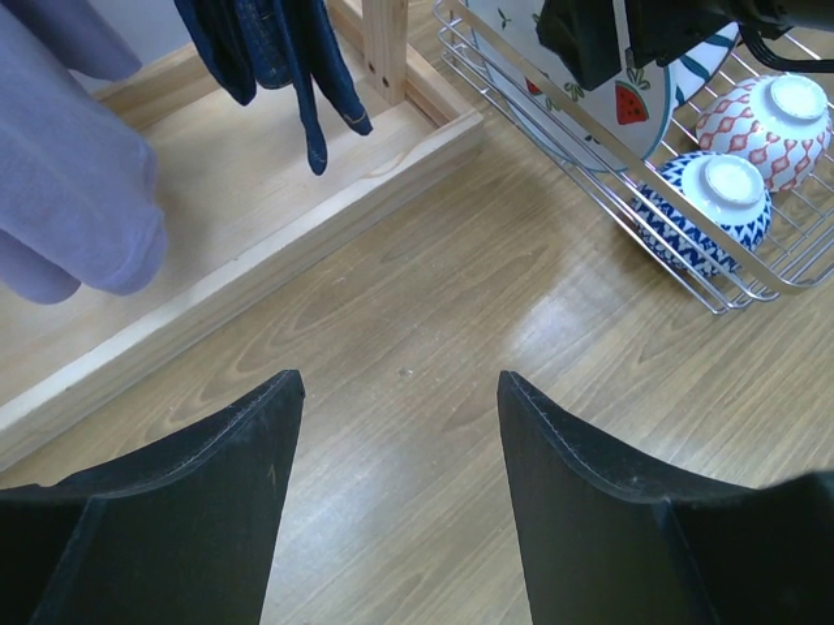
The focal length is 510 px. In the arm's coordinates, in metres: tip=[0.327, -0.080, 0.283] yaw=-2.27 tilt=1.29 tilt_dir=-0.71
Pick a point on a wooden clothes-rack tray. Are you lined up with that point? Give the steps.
Wooden clothes-rack tray: pixel (253, 218)
Going straight down, the gripper lands at: (401, 481)
Error right in the image ≈ -0.137 m
Error up in the image ≈ 0.228 m
Image right, in the arm's axes = (cos(yaw), sin(yaw)) = (cos(-2.27), sin(-2.27)) = (-0.644, -0.765)
Image up, in the arm's axes = (-sin(yaw), cos(yaw)) = (0.765, -0.644)
Move = error right × image right + error up × image up = -0.137 × (-0.644, -0.765) + 0.228 × (0.765, -0.644) = (0.263, -0.042) m
New position = tip + move = (0.327, -0.080) + (0.263, -0.042) = (0.590, -0.122) m
Length of the move = √(0.263² + (-0.042)²) = 0.266 m
Lined up (within 0.02 m)? 0.266 ≥ 0.02, so no
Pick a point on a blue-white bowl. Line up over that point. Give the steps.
Blue-white bowl: pixel (725, 188)
Going straight down, the gripper lands at: (401, 481)
Error right in the image ≈ 0.255 m
Error up in the image ≈ 0.212 m
Image right, in the arm's axes = (cos(yaw), sin(yaw)) = (cos(-2.27), sin(-2.27)) = (-0.644, -0.765)
Image up, in the arm's axes = (-sin(yaw), cos(yaw)) = (0.765, -0.644)
Move = error right × image right + error up × image up = 0.255 × (-0.644, -0.765) + 0.212 × (0.765, -0.644) = (-0.002, -0.332) m
New position = tip + move = (0.327, -0.080) + (-0.002, -0.332) = (0.325, -0.412) m
Length of the move = √((-0.002)² + (-0.332)²) = 0.332 m
Already lined up (within 0.02 m)? 0.332 ≥ 0.02, so no
